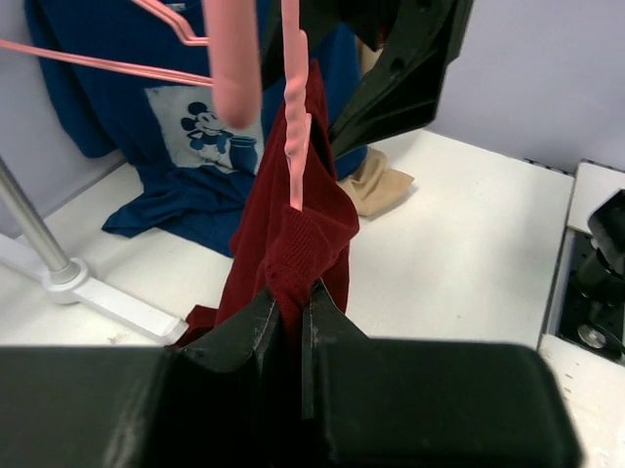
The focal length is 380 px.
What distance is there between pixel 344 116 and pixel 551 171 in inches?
24.20

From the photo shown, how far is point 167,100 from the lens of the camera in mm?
568

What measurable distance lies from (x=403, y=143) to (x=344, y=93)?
0.771 ft

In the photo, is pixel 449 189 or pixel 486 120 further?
pixel 486 120

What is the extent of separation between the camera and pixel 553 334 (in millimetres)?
460

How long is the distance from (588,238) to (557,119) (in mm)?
237

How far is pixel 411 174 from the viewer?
2.170 ft

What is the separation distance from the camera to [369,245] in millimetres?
557

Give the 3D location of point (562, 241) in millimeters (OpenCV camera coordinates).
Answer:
(377, 2, 563)

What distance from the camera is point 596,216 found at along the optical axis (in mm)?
440

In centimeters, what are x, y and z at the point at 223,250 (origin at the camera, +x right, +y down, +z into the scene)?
(-12.3, 1.5, 54.7)

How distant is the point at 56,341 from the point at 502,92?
31.23 inches

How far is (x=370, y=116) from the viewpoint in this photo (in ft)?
0.718

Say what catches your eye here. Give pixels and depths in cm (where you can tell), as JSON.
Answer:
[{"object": "shirt", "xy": [293, 223], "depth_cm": 12.9}, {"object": "hanger wire", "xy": [297, 145]}]

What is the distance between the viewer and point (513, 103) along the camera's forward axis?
68.3 cm

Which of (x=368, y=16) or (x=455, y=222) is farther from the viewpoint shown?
(x=455, y=222)

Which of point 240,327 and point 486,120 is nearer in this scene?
point 240,327

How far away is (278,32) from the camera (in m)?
0.230
